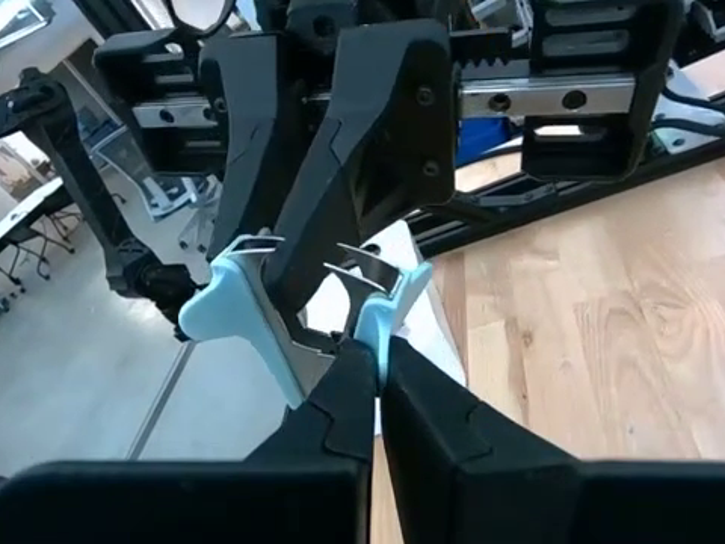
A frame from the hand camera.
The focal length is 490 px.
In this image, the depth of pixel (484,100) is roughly 0.148 metres.
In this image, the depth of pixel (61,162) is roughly 0.607 metres.
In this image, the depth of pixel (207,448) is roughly 1.867 metres.
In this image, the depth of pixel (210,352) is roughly 2.404 metres.
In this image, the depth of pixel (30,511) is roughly 0.034 metres.
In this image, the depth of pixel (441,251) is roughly 0.572 metres.
